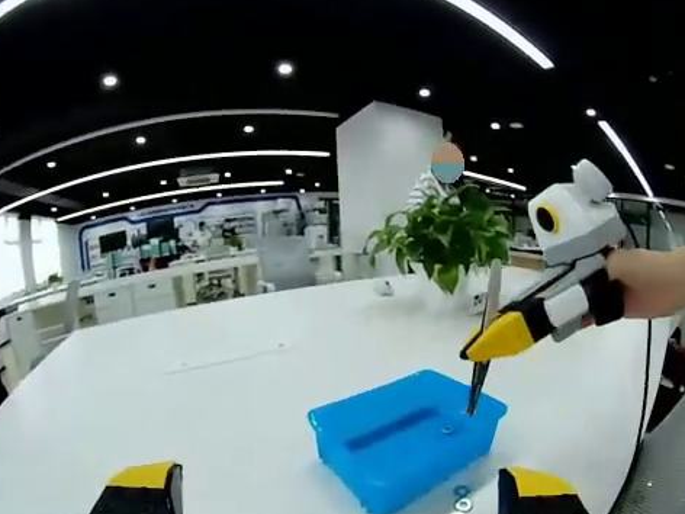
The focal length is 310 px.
Tell me the distance between the camera and the tweezers at <478, 381>. Report lengths in meters. Roughly is fine. Leave out the unit. 0.20
Compute the norm of the vector from the tweezers at <478, 381> to the container at <401, 446>. Report lengths in meters. Roughly is fine. Leave out the unit. 0.13
From the camera's point of view, which is nearer: the container at <401, 446> or pixel <524, 376>? container at <401, 446>
From where this photo was taken, how far away is pixel <372, 119>? Report lengths in meters. Roughly is fine. Leave out the unit. 3.03
